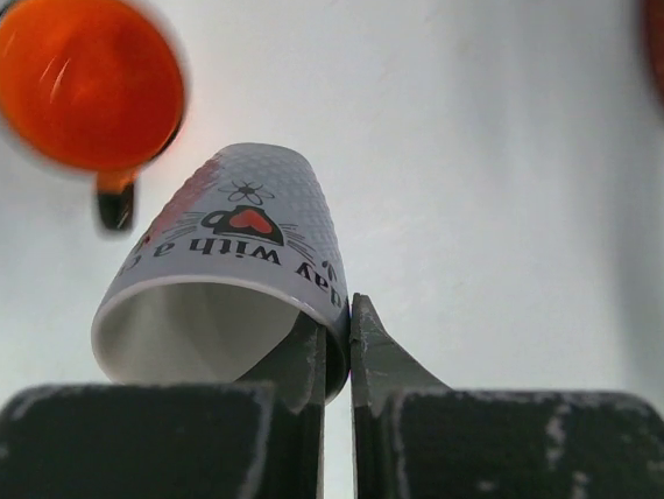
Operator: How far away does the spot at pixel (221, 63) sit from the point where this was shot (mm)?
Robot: about 311 mm
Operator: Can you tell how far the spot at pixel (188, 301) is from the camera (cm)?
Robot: about 15.8 cm
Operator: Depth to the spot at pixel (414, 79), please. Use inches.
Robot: about 13.8 in
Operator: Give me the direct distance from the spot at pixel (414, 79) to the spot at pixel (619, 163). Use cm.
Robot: about 22.4 cm
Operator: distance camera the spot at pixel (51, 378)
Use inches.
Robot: about 12.4 in
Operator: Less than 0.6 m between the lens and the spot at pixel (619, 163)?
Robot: yep
